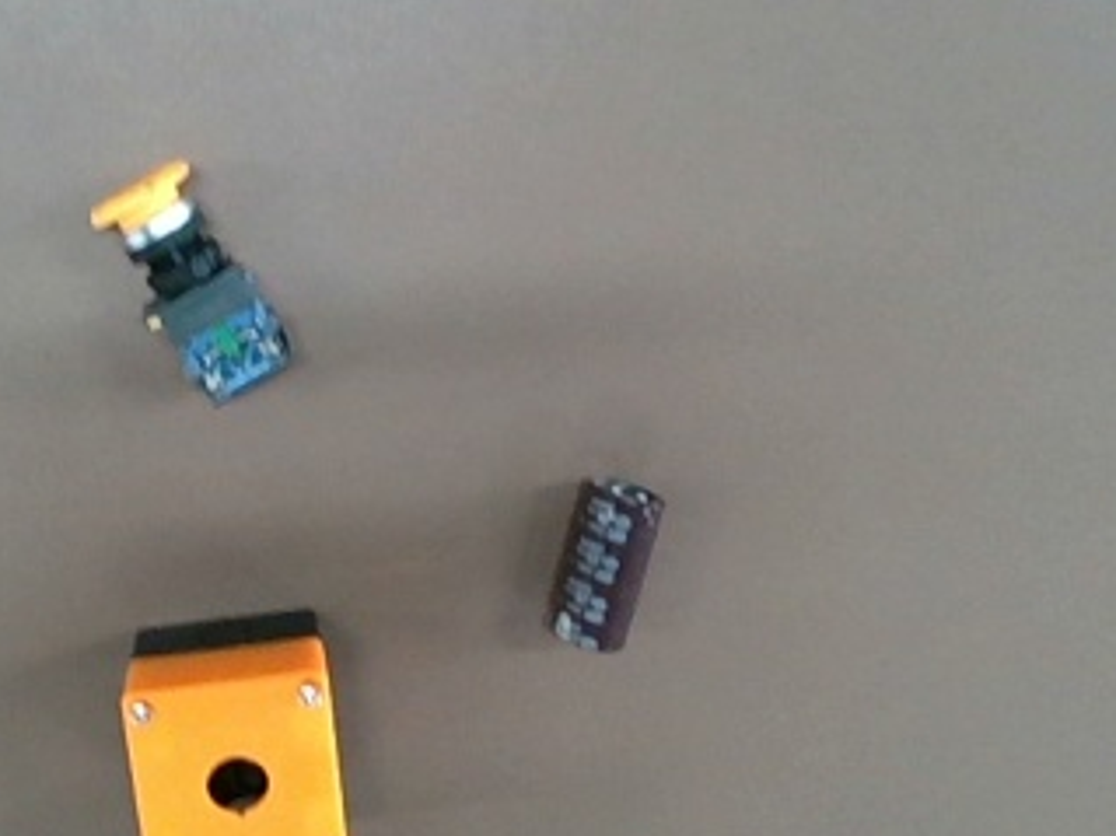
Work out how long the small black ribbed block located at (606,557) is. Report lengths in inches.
It's about 2.6 inches long.

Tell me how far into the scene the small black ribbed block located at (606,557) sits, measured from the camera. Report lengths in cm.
Maybe 51.2 centimetres.

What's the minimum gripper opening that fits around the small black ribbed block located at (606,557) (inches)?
Just about 1.3 inches.

